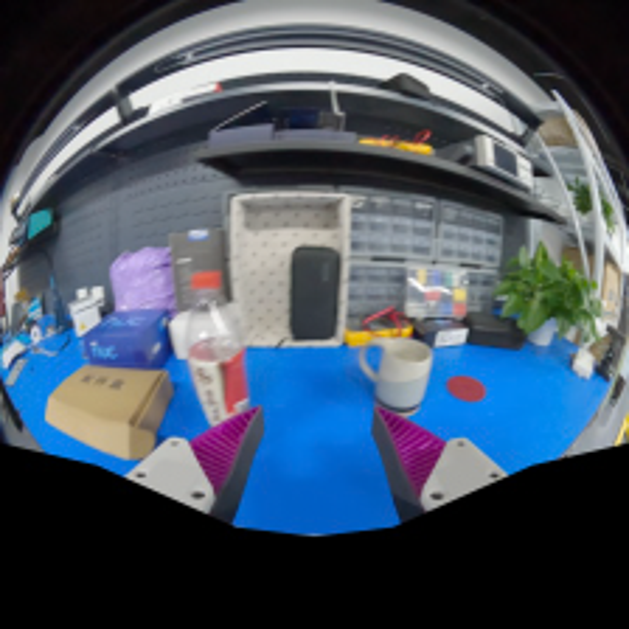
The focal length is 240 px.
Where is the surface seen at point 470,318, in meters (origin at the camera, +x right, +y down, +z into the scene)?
(0.414, 0.015, 0.565)

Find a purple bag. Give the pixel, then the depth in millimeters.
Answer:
[141,279], 508 millimeters

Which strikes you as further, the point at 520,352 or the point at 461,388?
the point at 520,352

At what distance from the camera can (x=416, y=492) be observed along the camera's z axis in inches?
2.41

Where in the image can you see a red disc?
(467,388)

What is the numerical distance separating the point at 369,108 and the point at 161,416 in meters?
0.856

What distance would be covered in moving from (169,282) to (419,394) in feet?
1.971

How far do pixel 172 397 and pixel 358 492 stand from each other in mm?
344

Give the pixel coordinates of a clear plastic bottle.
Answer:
(212, 349)

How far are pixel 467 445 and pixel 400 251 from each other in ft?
1.943

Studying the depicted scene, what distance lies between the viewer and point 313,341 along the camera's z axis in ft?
1.902

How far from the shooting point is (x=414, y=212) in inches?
22.47

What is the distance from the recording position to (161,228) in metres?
0.688

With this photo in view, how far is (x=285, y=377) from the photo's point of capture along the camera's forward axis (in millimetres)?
455

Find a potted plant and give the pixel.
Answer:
(546,293)

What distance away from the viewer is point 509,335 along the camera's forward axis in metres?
0.508

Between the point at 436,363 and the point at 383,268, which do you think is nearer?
the point at 436,363

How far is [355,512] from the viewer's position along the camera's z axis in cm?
19.4

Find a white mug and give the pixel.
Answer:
[400, 374]

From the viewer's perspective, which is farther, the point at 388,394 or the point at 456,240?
the point at 456,240

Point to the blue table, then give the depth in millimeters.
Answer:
[315,436], 314 millimeters

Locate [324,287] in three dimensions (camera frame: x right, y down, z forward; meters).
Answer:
(0.018, -0.055, 0.532)

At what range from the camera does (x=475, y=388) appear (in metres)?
0.393
